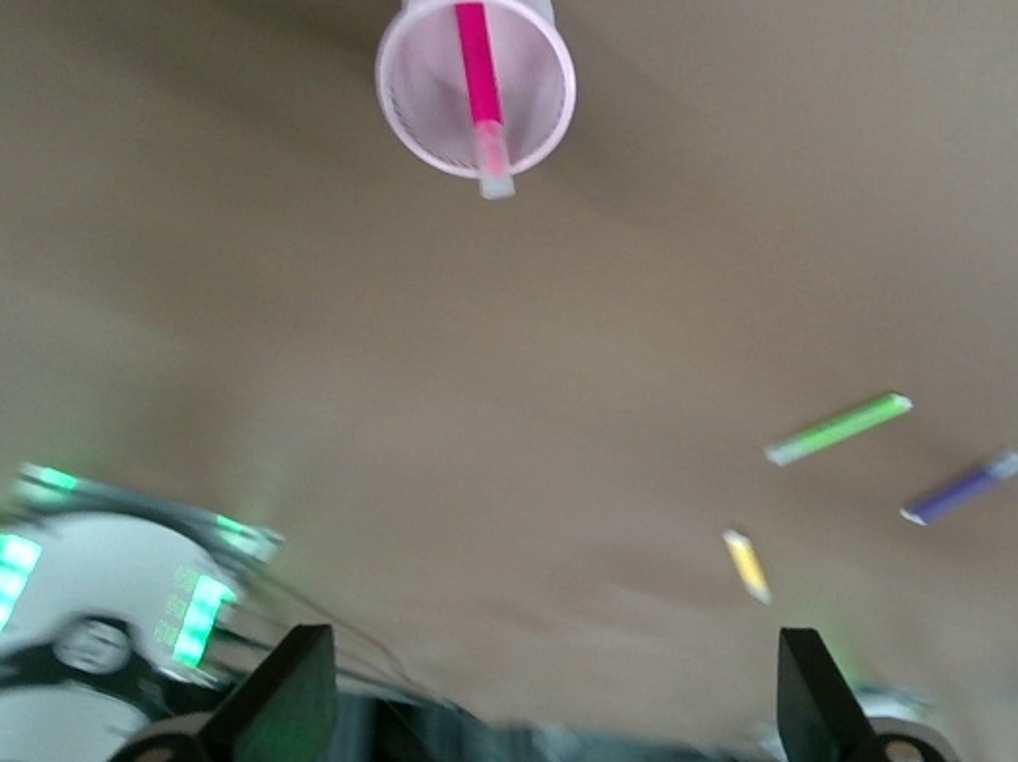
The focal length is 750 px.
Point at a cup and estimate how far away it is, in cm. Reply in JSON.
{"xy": [417, 90], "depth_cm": 39.2}
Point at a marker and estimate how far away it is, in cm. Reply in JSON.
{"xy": [479, 64], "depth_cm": 37.9}
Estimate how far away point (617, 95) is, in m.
0.46
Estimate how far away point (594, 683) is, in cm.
98.9
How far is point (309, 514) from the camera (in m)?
0.68
